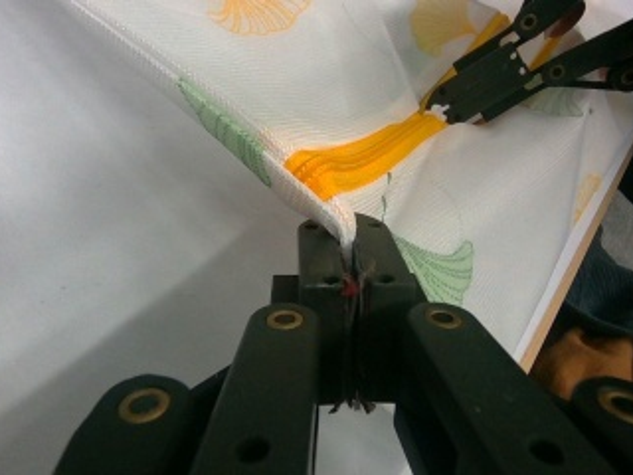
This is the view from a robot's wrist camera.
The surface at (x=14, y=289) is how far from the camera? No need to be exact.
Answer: Close to 4 in.
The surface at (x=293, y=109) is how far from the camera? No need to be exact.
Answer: Close to 7 in.
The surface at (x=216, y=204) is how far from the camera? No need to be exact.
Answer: Close to 5 in.
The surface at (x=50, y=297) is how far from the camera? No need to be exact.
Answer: Close to 4 in.
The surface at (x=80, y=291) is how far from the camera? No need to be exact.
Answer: Close to 4 in.
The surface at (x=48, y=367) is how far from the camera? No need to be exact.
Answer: Close to 4 in.
